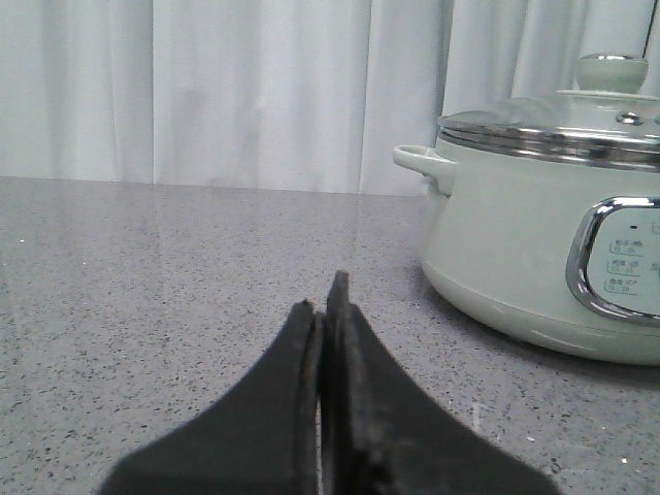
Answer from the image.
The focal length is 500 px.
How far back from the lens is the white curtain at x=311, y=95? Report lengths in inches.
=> 29.6 inches
